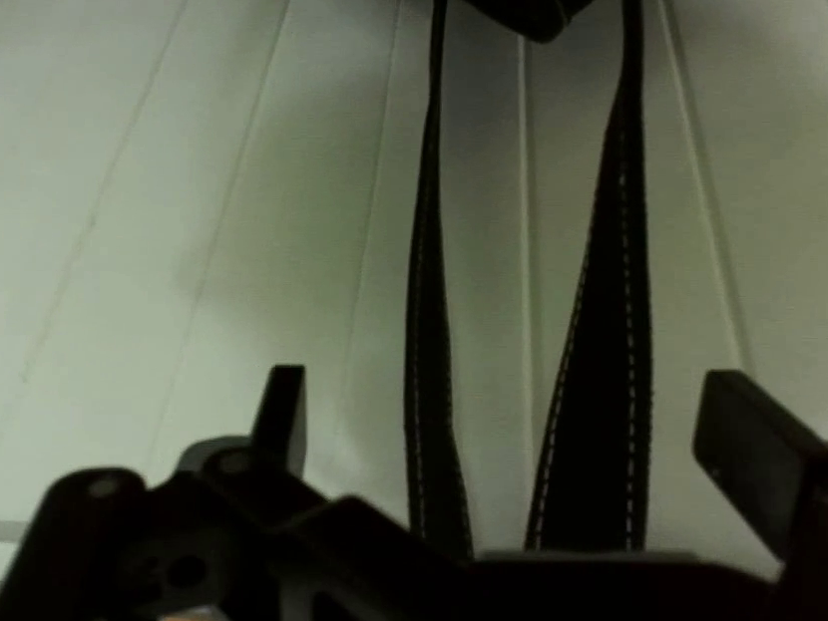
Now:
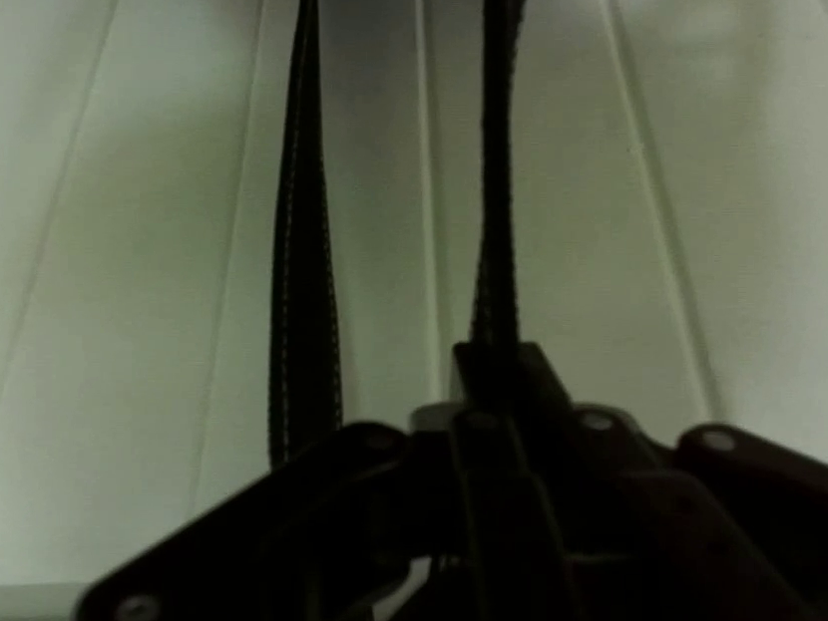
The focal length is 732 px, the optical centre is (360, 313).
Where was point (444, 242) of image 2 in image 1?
[538, 277]
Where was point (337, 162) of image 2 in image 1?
[450, 209]
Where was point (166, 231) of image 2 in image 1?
[307, 258]
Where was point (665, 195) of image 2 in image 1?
[727, 247]
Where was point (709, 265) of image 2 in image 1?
[762, 305]
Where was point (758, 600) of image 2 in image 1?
on the gripper
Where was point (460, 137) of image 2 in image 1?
[553, 192]
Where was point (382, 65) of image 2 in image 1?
[489, 131]
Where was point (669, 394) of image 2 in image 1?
hidden
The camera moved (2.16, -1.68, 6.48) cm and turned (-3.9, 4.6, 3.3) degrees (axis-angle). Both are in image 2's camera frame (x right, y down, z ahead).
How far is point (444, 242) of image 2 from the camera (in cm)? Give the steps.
Same point in image 1: (538, 277)
Lens distortion: small
Without the rotation = (538, 277) rotated by (3.9, -4.6, -3.3) degrees = (474, 219)
Disparity in x = 474 - 444 = 30 px
Pixels from centre = 474 - 360 = 114 px
Depth = (focal length * move right - pixels from centre * move ahead) / disparity = (732 * 2.16 - 114 * 6.48) / 30 = (1581.12 - 738.72) / 30 = 842.4 / 30 = 28.1 cm
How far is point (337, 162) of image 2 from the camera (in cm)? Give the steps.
Same point in image 1: (450, 209)
Lens distortion: small
Without the rotation = (450, 209) rotated by (3.9, -4.6, -3.3) degrees = (384, 155)
Disparity in x = 384 - 337 = 47 px
Pixels from centre = 384 - 360 = 24 px
Depth = (focal length * move right - pixels from centre * move ahead) / disparity = (732 * 2.16 - 24 * 6.48) / 47 = (1581.12 - 155.52) / 47 = 1425.6 / 47 = 30.3 cm
